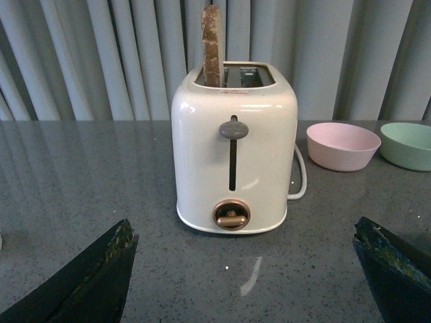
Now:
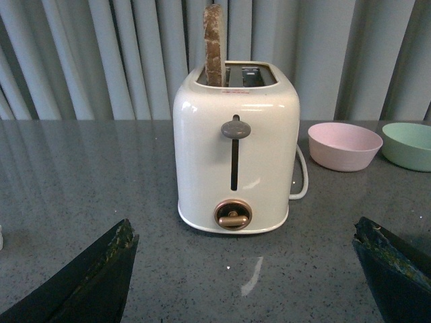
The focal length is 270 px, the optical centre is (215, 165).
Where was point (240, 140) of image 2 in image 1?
[238, 140]
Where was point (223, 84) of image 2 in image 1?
[221, 84]
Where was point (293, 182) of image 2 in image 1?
[291, 182]
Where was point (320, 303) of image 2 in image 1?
[318, 303]
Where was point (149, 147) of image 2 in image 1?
[148, 147]
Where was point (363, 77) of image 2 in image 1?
[361, 77]
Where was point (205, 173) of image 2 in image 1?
[203, 173]
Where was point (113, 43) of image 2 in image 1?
[112, 43]
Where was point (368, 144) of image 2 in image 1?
[366, 144]
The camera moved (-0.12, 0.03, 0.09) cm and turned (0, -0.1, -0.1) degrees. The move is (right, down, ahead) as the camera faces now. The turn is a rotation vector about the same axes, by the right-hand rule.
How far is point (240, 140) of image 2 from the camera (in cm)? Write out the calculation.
In image 1: (238, 140)
Lens distortion: small
Corrected for the turn = (238, 140) rotated by (0, 0.1, 0.1) degrees = (239, 140)
Disparity in x = 239 - 240 = -1 px, too small to triangulate
Estimated depth ≈ 24.0 cm
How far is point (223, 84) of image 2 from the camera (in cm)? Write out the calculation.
In image 1: (221, 84)
Lens distortion: small
Corrected for the turn = (221, 84) rotated by (0, 0.1, 0.1) degrees = (222, 84)
Disparity in x = 222 - 223 = -1 px, too small to triangulate
Estimated depth ≈ 29.7 cm
